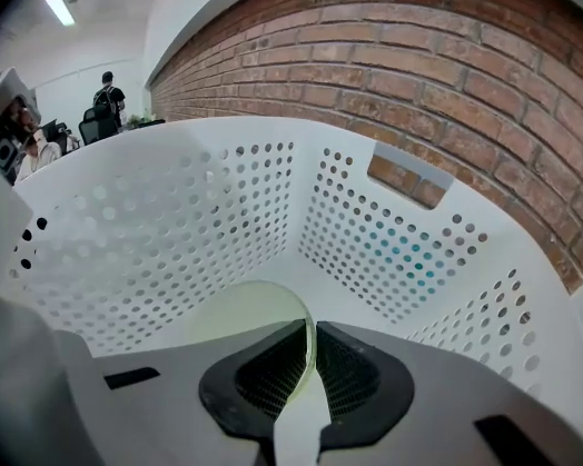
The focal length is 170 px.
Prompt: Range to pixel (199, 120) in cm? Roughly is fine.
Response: ~10cm

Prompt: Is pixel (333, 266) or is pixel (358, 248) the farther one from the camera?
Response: Pixel (333, 266)

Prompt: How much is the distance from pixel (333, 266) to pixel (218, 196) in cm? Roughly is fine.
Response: ~17cm

